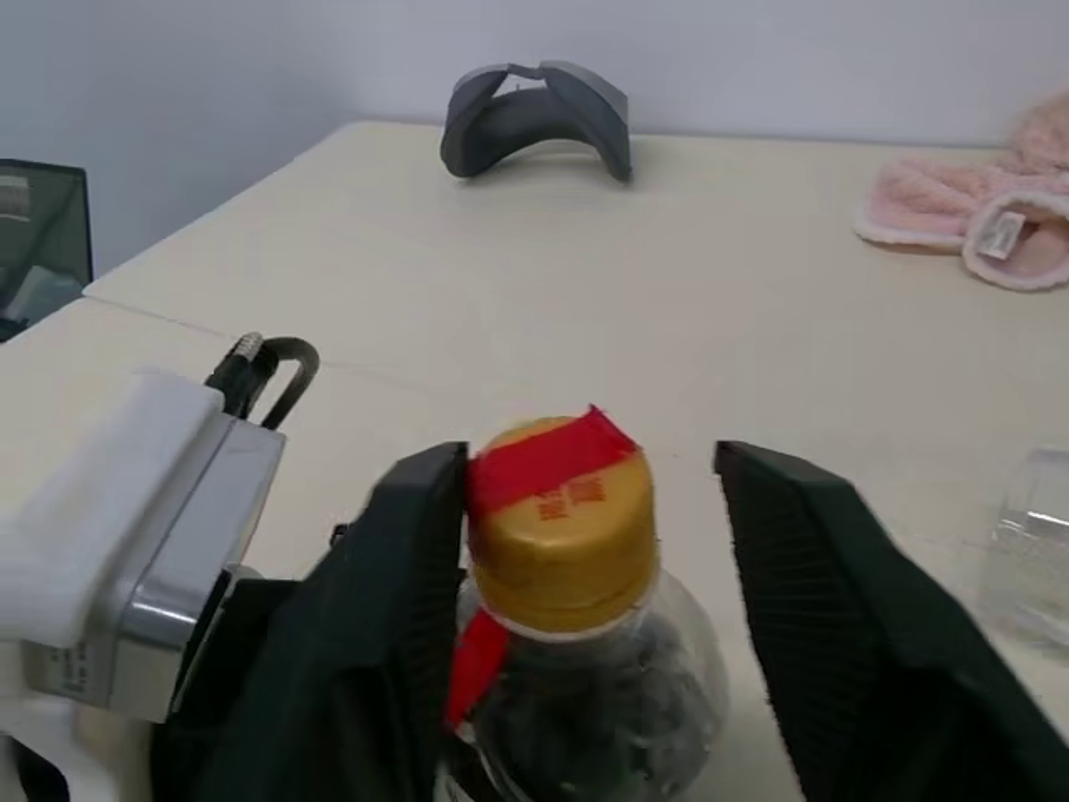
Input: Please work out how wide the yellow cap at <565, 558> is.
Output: 2.7 cm
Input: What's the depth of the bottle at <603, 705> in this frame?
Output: 11.2 cm
